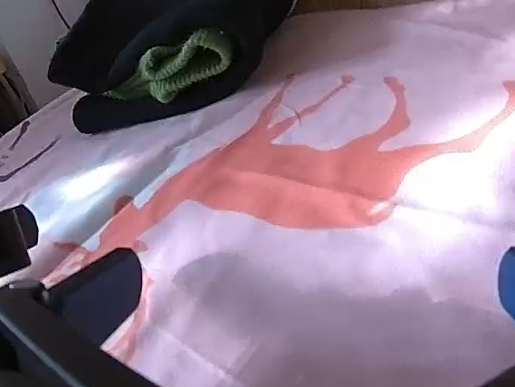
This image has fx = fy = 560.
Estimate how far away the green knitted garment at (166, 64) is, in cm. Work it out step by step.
True size ~ 3.7 cm
Opposite edges: (156, 46), (181, 91)
Apparent size = sqrt((181 - 156)**2 + (91 - 46)**2) = 51 px
Distance from the camera = focal length * true size / apparent size = 560 * 3.7 / 51 = 40.6 cm
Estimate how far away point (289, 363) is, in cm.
17.3
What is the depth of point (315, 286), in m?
0.201
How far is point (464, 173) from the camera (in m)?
0.229
